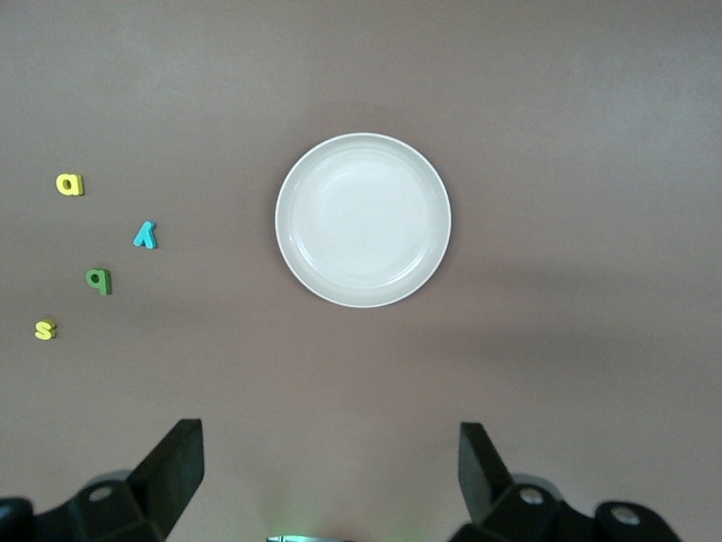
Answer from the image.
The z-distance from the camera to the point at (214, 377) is 57.4 centimeters.
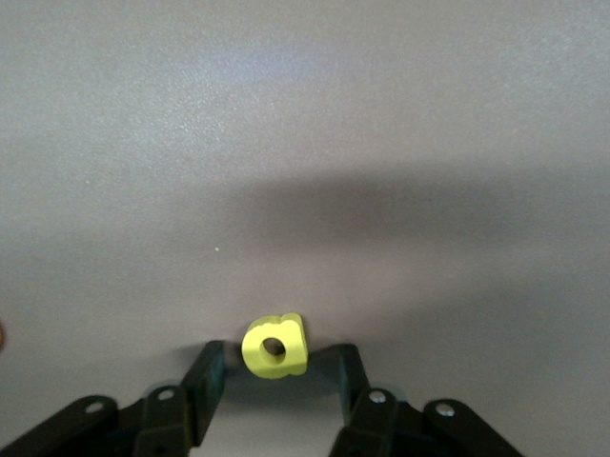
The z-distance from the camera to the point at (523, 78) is 13.2 centimeters.
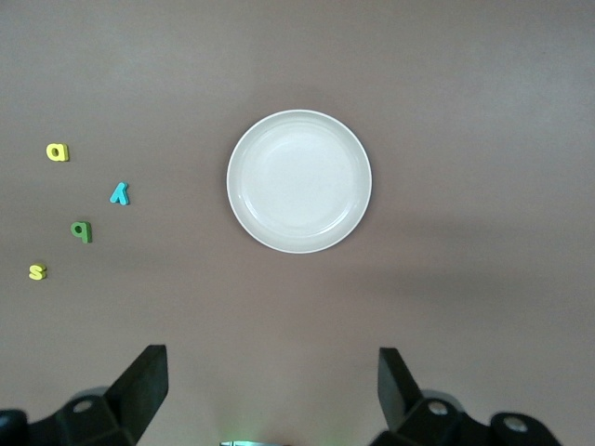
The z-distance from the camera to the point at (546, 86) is 47.5 centimeters.
